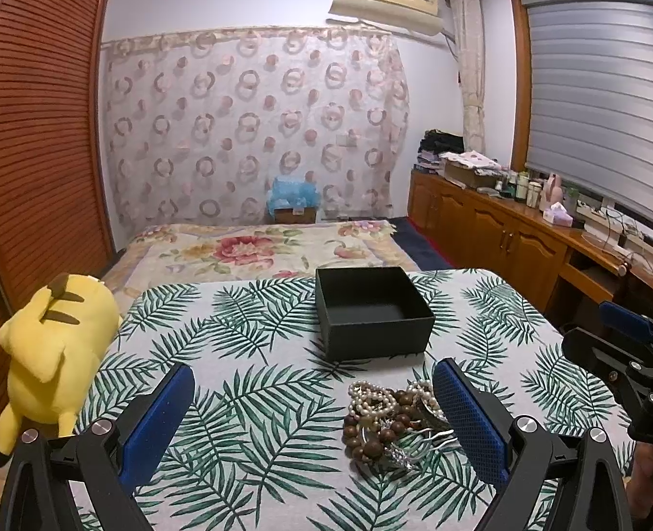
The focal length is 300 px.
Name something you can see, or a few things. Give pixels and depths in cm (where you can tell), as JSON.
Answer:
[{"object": "bed", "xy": [262, 245], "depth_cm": 132.9}, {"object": "patterned curtain", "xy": [257, 125], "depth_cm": 193.8}, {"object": "leaf-print tablecloth", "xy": [237, 337], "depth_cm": 36.4}, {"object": "blinded window", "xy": [613, 95]}]

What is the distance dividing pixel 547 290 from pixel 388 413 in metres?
1.37

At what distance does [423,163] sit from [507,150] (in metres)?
0.71

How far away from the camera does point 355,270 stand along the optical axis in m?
0.43

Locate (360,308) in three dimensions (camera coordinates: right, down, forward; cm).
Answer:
(5.1, 6.3, 43.6)

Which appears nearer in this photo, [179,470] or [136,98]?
[179,470]

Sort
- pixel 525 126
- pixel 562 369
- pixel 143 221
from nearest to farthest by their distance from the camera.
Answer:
pixel 562 369, pixel 525 126, pixel 143 221

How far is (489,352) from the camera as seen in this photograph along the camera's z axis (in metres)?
0.35

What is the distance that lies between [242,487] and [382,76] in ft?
8.08

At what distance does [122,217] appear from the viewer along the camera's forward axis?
1.92 m

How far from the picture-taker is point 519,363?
33.0 cm

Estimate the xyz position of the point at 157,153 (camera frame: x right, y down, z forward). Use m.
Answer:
(-1.219, -0.837, 1.806)

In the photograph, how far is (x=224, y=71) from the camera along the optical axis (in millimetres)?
1692

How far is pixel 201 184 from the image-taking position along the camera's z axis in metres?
2.00

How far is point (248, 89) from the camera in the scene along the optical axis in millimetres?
1798

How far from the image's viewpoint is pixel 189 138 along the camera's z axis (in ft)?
6.02

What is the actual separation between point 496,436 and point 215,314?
1.316 ft

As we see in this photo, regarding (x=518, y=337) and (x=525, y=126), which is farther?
(x=525, y=126)
